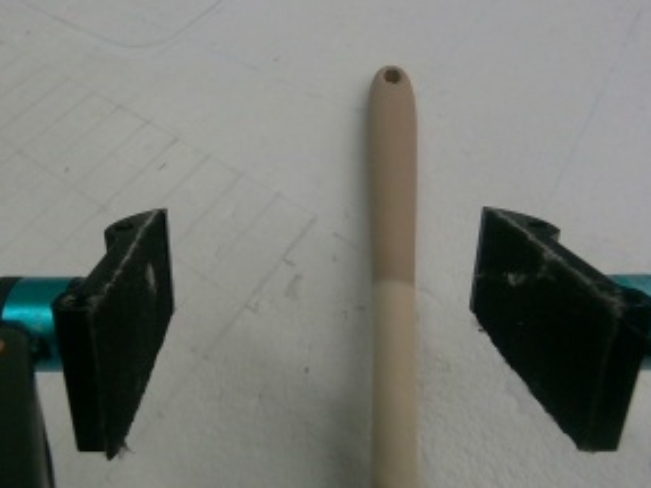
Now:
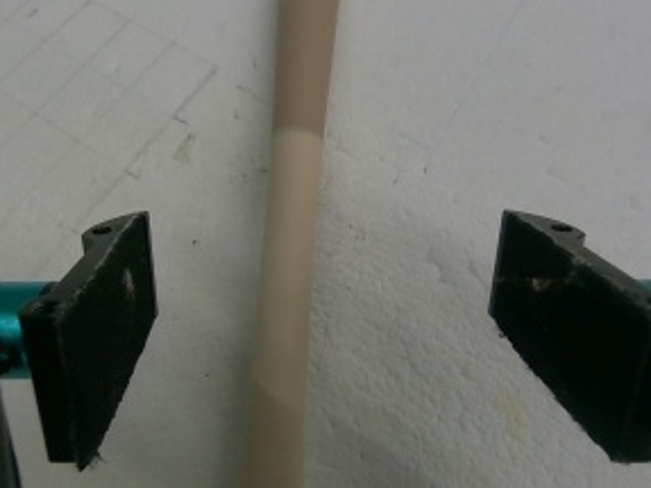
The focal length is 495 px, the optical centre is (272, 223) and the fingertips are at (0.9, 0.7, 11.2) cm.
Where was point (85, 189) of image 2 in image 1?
[212, 320]
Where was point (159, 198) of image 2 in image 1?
[275, 330]
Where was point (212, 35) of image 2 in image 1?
[310, 188]
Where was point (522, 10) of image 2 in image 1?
[568, 171]
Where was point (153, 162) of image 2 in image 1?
[267, 298]
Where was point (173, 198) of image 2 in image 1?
[286, 330]
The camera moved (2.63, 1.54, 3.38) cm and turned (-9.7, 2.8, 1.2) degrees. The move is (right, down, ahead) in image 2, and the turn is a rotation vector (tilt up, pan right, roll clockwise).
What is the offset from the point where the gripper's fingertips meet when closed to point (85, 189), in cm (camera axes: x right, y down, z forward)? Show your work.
Same point in image 1: (212, 320)
Lens distortion: small
Without the rotation = (212, 320) rotated by (9.7, -2.8, -1.2) degrees = (190, 237)
Shift in x = 190 - 85 = 105 px
Pixels from centre = 190 - 272 = -82 px
Depth = (focal length * move right - pixels from centre * move ahead) / shift = (495 * 2.63 - (-82) * 3.38) / 105 = (1301.85 - (-277.16)) / 105 = 1579.01 / 105 = 15.0 cm
Right of the camera = (x - centre x) * depth / focal length = (85 - 272) * 15.0 / 495 = -5.7 cm
Down from the camera = (y - centre y) * depth / focal length = (189 - 223) * 15.0 / 495 = -1.0 cm
From the fingertips = (right, down, depth) - fingertips = (-5.7, -1.0, 15.0) - (0.9, 0.7, 11.2) = (-6.6, -1.7, 3.8) cm
Between the fingers? no
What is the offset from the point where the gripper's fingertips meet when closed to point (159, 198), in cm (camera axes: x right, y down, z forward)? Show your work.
Same point in image 1: (275, 330)
Lens distortion: small
Without the rotation = (275, 330) rotated by (9.7, -2.8, -1.2) degrees = (252, 245)
Shift in x = 252 - 159 = 93 px
Pixels from centre = 252 - 272 = -20 px
Depth = (focal length * move right - pixels from centre * move ahead) / shift = (495 * 2.63 - (-20) * 3.38) / 93 = (1301.85 - (-67.6)) / 93 = 1369.45 / 93 = 14.7 cm
Right of the camera = (x - centre x) * depth / focal length = (159 - 272) * 14.7 / 495 = -3.4 cm
Down from the camera = (y - centre y) * depth / focal length = (198 - 223) * 14.7 / 495 = -0.7 cm
From the fingertips = (right, down, depth) - fingertips = (-3.4, -0.7, 14.7) - (0.9, 0.7, 11.2) = (-4.3, -1.4, 3.5) cm
Between the fingers? no
